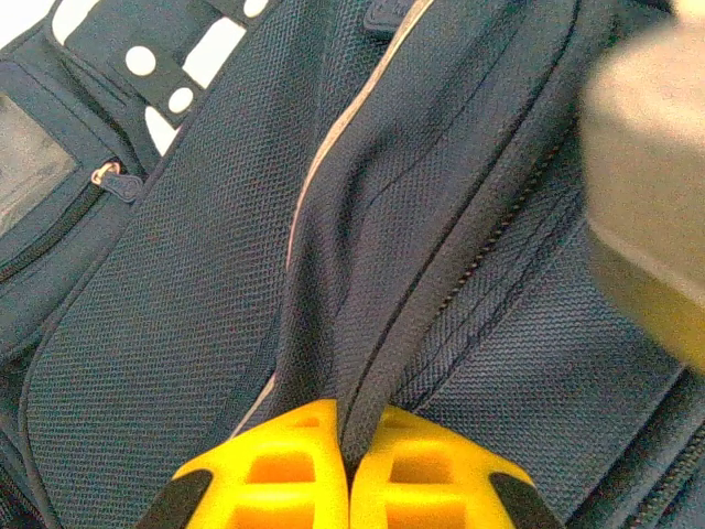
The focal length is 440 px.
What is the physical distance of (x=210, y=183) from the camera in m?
0.129

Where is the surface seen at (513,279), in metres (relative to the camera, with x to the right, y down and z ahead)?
(0.037, 0.002, 0.095)

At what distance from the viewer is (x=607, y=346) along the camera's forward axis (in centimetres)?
9.2

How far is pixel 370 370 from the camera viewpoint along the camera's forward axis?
77 millimetres

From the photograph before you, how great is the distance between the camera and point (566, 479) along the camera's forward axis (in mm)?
87

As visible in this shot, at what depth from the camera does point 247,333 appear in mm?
122

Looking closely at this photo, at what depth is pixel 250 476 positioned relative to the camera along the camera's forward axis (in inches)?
2.59

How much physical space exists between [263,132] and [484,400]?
9.0cm

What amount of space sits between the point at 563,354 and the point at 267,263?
77mm

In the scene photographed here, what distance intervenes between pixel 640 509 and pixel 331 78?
12.0cm

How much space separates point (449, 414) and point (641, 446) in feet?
0.126

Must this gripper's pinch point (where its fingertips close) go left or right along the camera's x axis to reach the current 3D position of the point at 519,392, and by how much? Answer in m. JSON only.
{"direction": "right", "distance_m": 0.037}

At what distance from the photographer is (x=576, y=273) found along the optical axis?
0.094 metres

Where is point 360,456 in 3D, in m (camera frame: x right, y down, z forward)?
(0.002, 0.030, 0.069)

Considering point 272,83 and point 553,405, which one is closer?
point 553,405

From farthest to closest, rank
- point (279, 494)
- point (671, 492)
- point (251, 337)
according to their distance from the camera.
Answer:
point (251, 337)
point (671, 492)
point (279, 494)

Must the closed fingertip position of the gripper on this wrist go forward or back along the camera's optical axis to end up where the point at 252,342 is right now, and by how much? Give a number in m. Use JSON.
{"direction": "forward", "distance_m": 0.027}

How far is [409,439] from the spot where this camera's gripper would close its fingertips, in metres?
0.023

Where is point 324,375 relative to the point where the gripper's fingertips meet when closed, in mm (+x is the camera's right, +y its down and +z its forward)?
(-6, -7, 15)

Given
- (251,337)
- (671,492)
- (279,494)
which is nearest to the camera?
(279,494)

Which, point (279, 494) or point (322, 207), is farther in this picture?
point (322, 207)

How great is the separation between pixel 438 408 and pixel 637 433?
0.131 feet

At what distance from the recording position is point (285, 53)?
124mm

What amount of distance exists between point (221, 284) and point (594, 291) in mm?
95

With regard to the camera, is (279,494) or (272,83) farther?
(272,83)

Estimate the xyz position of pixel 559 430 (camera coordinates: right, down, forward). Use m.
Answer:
(0.045, 0.034, 0.091)

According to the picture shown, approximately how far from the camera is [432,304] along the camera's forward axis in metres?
0.076
